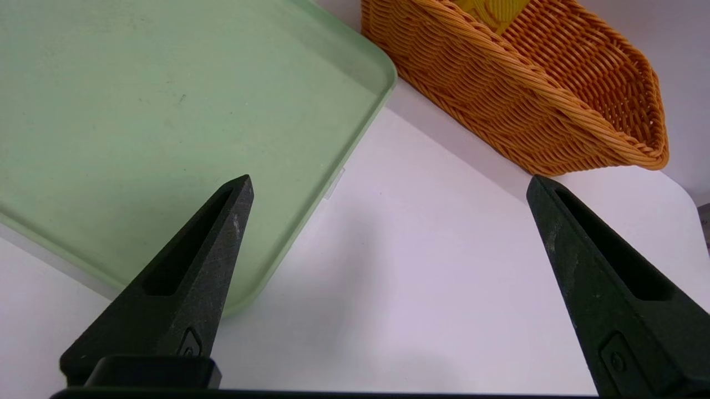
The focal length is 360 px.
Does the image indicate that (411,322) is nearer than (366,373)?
No

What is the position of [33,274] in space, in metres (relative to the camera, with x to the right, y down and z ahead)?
(-0.141, 0.032, 0.155)

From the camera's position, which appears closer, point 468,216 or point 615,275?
point 615,275

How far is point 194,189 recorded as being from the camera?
0.658 feet

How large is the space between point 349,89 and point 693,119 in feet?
1.31

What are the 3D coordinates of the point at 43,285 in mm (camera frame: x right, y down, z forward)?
(-137, 36, 155)

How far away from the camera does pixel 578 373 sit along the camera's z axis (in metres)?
0.25

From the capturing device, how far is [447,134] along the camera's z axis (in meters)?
0.32

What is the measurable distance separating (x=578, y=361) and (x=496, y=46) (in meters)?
0.23

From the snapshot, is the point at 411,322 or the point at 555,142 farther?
the point at 555,142

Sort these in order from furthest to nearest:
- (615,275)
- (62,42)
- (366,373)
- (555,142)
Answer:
(555,142) > (62,42) > (366,373) > (615,275)

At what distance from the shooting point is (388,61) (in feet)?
1.02

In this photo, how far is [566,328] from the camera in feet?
0.86

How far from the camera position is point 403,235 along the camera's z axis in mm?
245

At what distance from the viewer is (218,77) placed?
245 millimetres

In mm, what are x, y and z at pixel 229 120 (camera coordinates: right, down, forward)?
(-82, -53, 231)

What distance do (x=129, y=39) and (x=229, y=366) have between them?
0.697 ft

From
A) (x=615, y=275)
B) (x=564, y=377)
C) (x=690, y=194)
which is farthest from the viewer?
(x=690, y=194)

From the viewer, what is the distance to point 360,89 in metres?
0.30

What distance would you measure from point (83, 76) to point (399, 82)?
233 millimetres

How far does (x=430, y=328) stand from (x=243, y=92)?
7.78 inches

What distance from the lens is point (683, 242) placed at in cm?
39.0

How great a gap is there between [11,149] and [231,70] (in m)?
0.13
